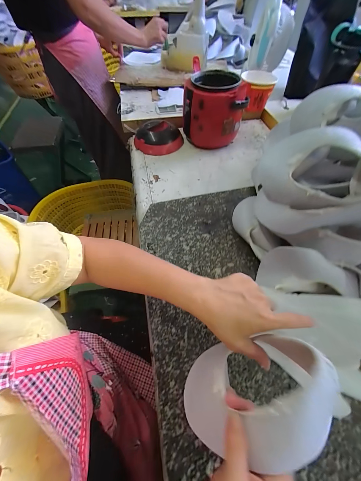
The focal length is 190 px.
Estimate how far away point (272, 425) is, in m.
0.149
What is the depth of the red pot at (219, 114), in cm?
59.9
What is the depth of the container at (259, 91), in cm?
70.0
